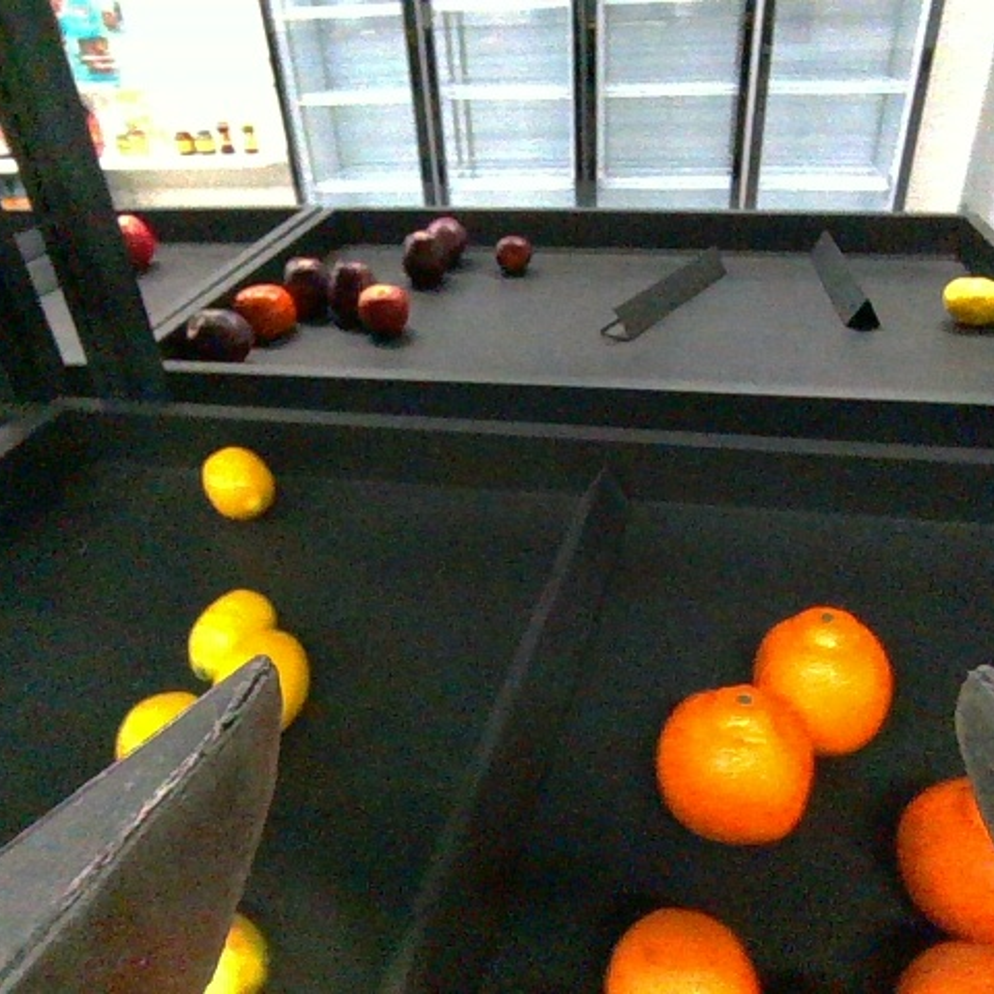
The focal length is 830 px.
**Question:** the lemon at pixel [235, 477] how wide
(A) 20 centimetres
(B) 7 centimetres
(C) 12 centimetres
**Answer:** (B) 7 centimetres

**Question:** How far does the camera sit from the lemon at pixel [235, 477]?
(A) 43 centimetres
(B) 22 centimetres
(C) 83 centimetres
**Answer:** (C) 83 centimetres

